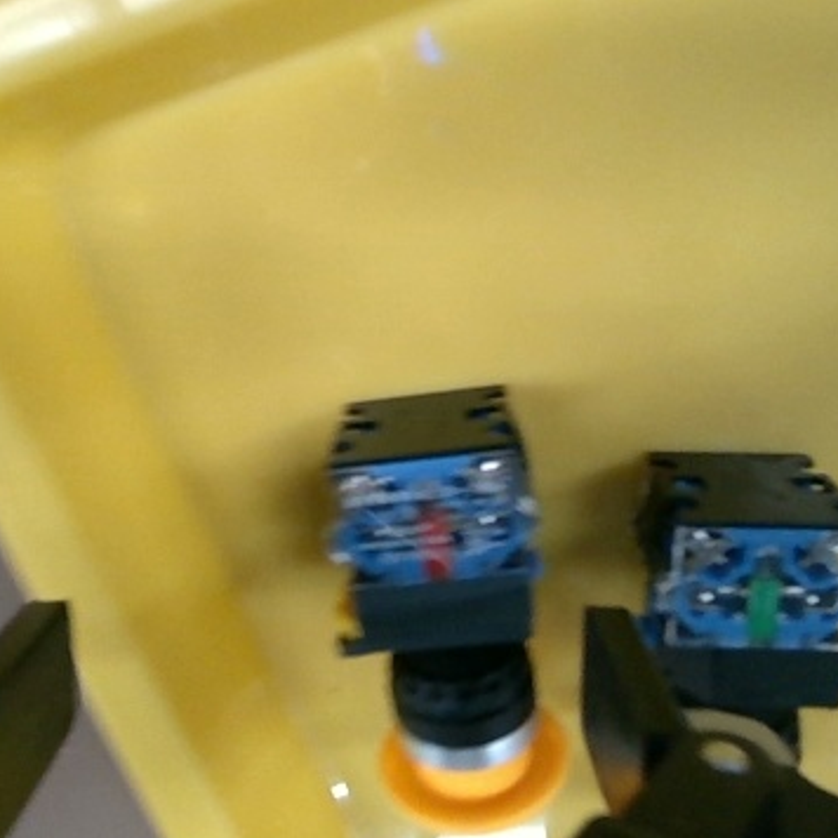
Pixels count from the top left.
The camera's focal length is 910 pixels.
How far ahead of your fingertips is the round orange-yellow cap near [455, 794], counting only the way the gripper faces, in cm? Around 0.9 cm.
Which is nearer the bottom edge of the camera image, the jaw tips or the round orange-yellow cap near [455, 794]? The round orange-yellow cap near [455, 794].
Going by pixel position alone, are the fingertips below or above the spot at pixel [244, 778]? Above.
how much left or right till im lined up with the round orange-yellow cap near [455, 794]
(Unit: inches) Right: 0.9 in.
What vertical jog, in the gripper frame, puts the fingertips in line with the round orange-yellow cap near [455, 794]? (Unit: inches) Down: 1.5 in.
